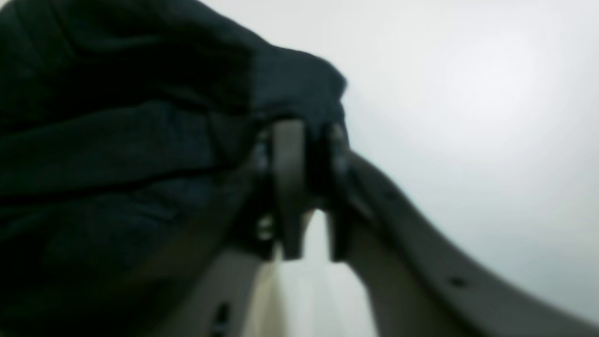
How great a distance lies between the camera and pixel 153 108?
0.564 ft

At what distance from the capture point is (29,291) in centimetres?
17.2

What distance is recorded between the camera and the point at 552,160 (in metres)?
0.16

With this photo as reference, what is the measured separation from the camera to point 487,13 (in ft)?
0.56

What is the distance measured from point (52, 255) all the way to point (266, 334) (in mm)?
118

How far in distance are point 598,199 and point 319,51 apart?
0.16m

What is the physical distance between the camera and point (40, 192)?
0.17 metres

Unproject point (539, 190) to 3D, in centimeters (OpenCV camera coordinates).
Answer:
(11.7, 1.1, 15.5)

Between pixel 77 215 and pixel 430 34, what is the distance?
0.21 meters

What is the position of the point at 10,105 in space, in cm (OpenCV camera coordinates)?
(-15.6, -3.4, 18.0)

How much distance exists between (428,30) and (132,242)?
191mm

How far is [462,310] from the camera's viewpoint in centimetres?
4.8

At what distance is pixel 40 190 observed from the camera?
17.3 centimetres

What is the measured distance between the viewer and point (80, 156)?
174 millimetres

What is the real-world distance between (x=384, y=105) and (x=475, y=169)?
5.6cm

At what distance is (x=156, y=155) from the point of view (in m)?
0.17

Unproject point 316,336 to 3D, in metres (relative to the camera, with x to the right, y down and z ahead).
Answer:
(0.009, 0.084, 0.162)

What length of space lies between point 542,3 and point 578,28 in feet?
0.07
